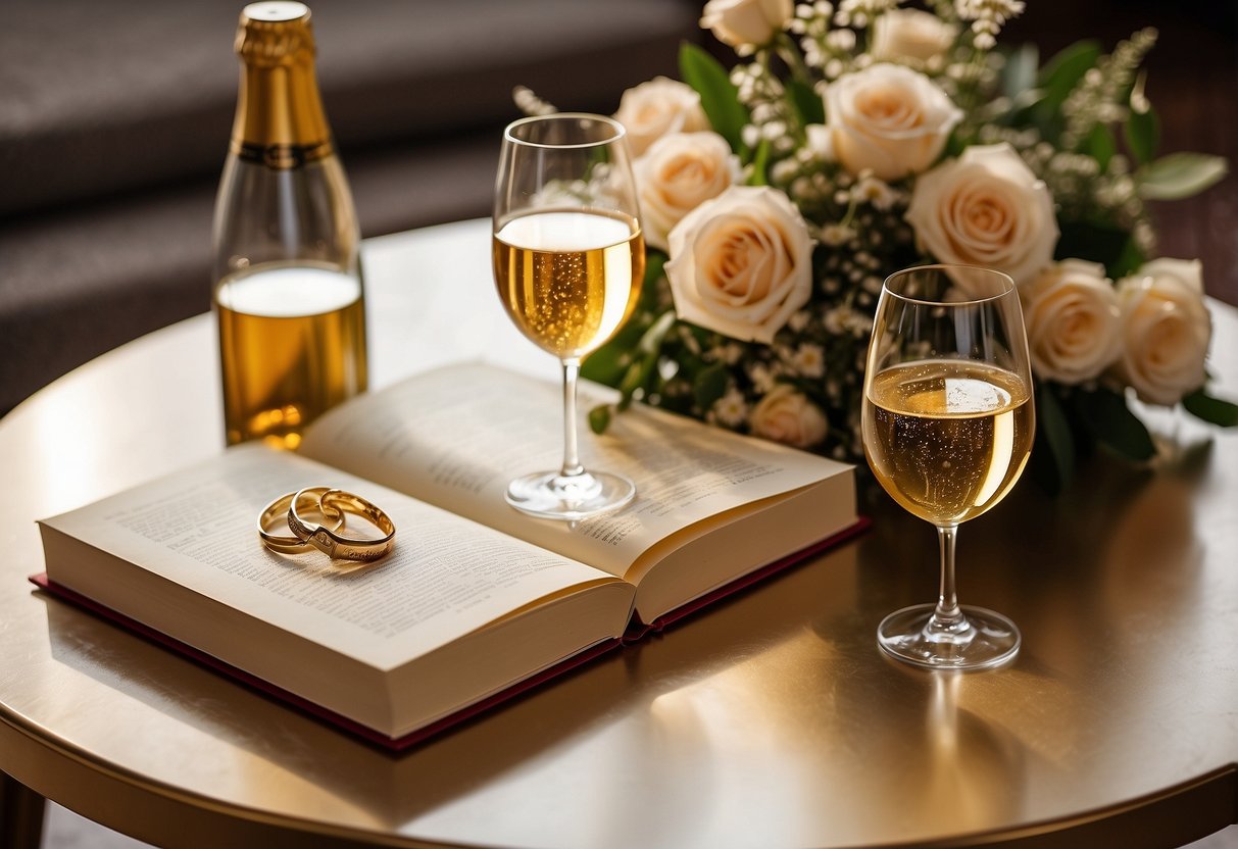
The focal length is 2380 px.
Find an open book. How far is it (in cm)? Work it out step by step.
Pixel: (448, 550)
Edges: (52, 587), (850, 500)
Size in pixels = sqrt((850 - 52)^2 + (587 - 500)^2) = 803 px
Physical size: about 37.3 cm
Depth = focal length * physical size / size in pixels = 2380 * 37.3 / 803 = 110.6 cm
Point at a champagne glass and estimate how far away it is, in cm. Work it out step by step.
Pixel: (947, 436)
Edges: (947, 265), (947, 666)
Size in pixels = 666 - 265 = 401 px
Physical size: about 17.2 cm
Depth = focal length * physical size / size in pixels = 2380 * 17.2 / 401 = 102.1 cm
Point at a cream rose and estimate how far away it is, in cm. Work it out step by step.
Pixel: (740, 262)
Edges: (713, 330), (772, 188)
Size in pixels = sqrt((772 - 713)^2 + (330 - 188)^2) = 154 px
Physical size: about 7.7 cm
Depth = focal length * physical size / size in pixels = 2380 * 7.7 / 154 = 119.0 cm
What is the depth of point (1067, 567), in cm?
115.7
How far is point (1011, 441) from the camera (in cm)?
101.2
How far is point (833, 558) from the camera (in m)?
1.17
